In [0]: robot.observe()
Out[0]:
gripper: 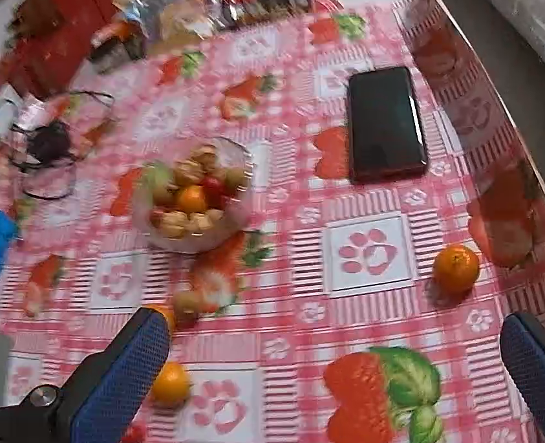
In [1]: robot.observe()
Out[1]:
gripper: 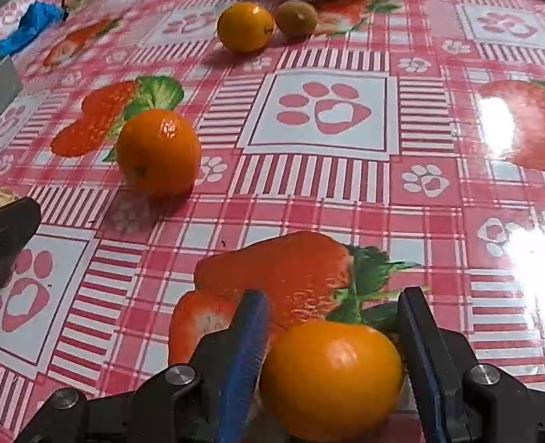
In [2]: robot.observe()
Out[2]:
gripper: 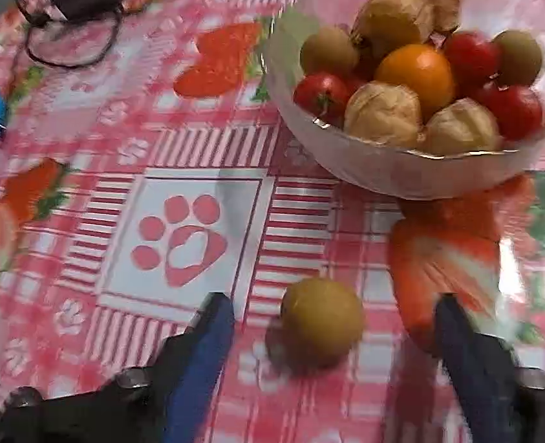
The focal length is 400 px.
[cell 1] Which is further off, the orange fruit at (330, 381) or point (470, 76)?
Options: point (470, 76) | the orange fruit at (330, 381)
point (470, 76)
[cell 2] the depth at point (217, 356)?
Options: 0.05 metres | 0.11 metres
0.11 metres
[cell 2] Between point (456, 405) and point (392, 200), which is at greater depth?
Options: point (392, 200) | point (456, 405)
point (392, 200)
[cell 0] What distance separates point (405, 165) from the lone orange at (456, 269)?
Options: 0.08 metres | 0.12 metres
0.12 metres
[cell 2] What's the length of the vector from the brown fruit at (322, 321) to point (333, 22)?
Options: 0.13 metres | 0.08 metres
0.13 metres
